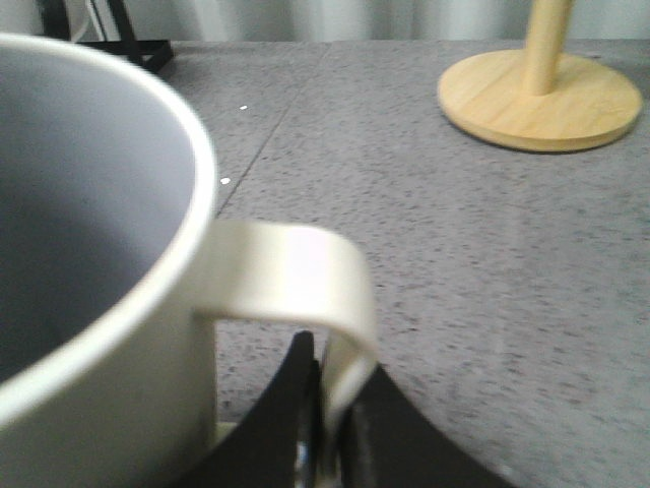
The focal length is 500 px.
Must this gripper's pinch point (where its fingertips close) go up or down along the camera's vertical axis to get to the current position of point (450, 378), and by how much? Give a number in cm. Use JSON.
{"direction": "down", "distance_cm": 2.2}

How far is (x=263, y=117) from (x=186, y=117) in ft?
1.018

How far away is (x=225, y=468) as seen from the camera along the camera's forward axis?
6.6cm

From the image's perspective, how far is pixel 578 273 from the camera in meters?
0.221

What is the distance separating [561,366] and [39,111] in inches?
7.17

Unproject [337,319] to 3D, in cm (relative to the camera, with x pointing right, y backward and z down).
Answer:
(0.1, -7.2, 1.2)

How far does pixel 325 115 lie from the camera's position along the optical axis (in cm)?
37.0

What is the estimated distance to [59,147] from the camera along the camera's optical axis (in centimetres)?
9.7

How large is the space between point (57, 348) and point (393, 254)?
0.154 meters

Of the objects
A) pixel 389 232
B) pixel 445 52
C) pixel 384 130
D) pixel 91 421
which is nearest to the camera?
pixel 91 421

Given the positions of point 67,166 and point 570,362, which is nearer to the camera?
point 67,166

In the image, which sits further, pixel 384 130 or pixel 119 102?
pixel 384 130

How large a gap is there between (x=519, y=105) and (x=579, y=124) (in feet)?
0.129

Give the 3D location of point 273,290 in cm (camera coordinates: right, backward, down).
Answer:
(-0.8, -7.3, 0.8)

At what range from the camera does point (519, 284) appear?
22.0 centimetres

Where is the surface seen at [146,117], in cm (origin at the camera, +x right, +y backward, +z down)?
(-3.1, -8.5, -2.0)

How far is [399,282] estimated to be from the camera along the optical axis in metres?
0.228

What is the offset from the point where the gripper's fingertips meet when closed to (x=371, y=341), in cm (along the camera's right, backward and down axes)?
(0.6, 4.1, -1.5)

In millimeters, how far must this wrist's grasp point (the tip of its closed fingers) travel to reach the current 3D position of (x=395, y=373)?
80

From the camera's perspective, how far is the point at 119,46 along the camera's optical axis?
42.0 centimetres

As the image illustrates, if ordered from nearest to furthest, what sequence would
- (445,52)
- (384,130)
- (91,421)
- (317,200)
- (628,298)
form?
(91,421) → (628,298) → (317,200) → (384,130) → (445,52)

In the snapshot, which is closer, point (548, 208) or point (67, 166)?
point (67, 166)

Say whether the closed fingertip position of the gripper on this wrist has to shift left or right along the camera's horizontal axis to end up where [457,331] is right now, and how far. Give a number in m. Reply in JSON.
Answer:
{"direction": "right", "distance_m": 0.051}

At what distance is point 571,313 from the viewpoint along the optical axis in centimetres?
20.4

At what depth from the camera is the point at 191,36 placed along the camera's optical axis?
0.518 meters

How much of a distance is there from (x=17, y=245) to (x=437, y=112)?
29.8cm

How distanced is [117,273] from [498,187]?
0.715ft
